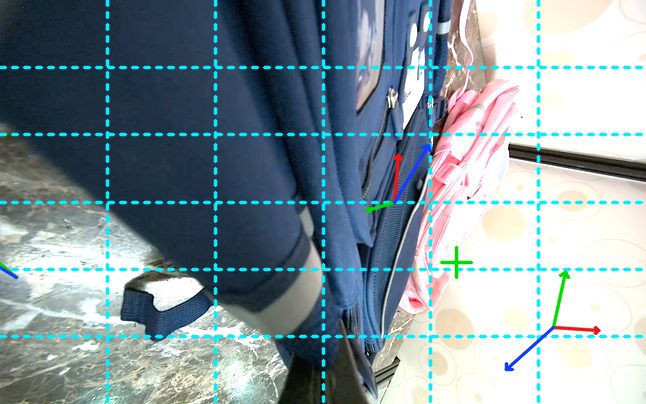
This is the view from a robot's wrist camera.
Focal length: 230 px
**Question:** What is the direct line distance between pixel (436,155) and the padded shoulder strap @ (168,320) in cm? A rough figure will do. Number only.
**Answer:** 40

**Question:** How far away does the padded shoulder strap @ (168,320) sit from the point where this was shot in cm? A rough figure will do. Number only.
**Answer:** 19

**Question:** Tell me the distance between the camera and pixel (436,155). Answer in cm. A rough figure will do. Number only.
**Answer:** 37

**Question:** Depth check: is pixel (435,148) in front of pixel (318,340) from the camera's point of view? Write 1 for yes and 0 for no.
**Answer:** 0

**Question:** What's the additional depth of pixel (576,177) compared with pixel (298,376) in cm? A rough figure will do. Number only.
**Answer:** 55

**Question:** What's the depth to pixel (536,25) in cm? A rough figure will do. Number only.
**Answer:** 39

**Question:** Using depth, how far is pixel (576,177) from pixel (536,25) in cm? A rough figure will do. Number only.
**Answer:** 45

